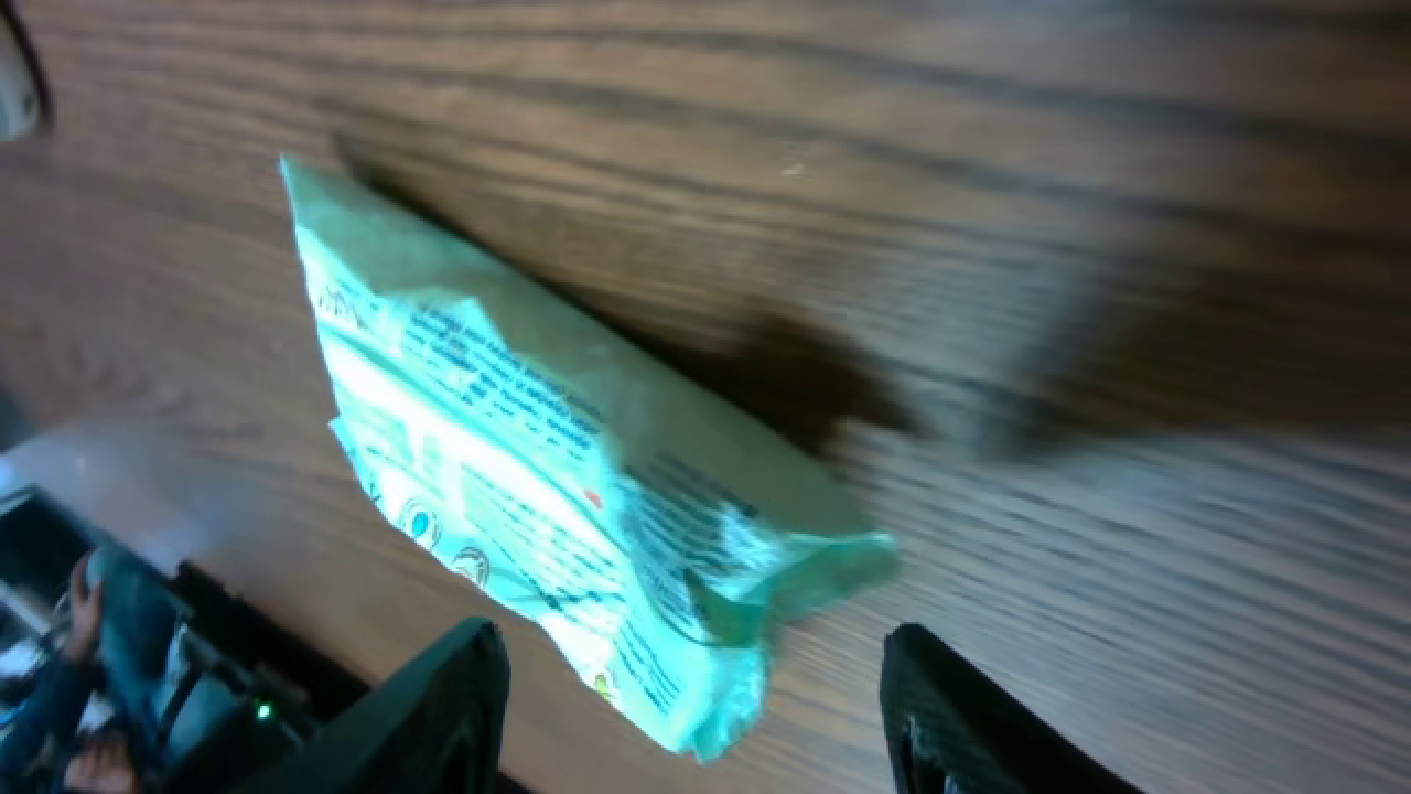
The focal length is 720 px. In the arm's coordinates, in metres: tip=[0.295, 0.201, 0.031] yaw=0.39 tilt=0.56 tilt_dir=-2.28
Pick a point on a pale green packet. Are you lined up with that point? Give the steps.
Pale green packet: pixel (589, 486)
Spot straight below the gripper: (745, 581)
Offset right in the picture ≈ -0.027 m
Offset up in the picture ≈ 0.006 m
Picture right, in the arm's axes = (cos(yaw), sin(yaw)) = (cos(0.39), sin(0.39)) = (0.925, 0.380)
Picture up, in the arm's axes = (-sin(yaw), cos(yaw)) = (-0.380, 0.925)
Move = offset right × picture right + offset up × picture up = -0.027 × (0.925, 0.380) + 0.006 × (-0.380, 0.925) = (-0.027, -0.005) m
New position = tip + move = (0.295, 0.201) + (-0.027, -0.005) = (0.268, 0.196) m
Length of the move = √((-0.027)² + (-0.005)²) = 0.027 m
Lined up (within 0.02 m)? 0.027 ≥ 0.02, so no
